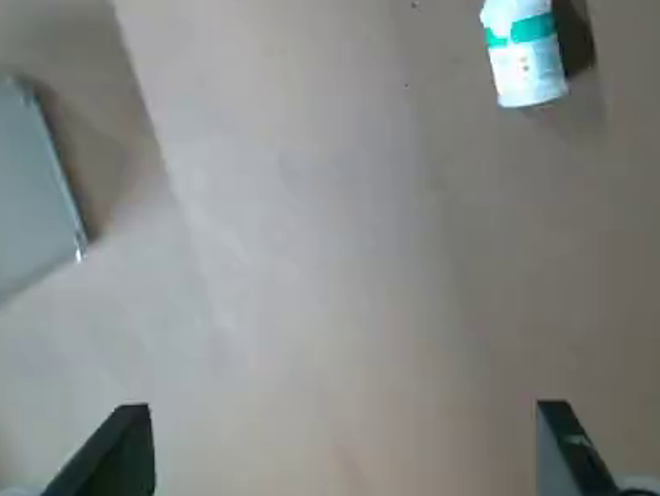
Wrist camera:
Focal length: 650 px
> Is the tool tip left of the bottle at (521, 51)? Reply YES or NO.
YES
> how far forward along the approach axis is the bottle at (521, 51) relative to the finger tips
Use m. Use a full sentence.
Measured along the approach axis, the fingertips are short of the bottle at (521, 51) by 0.266 m.
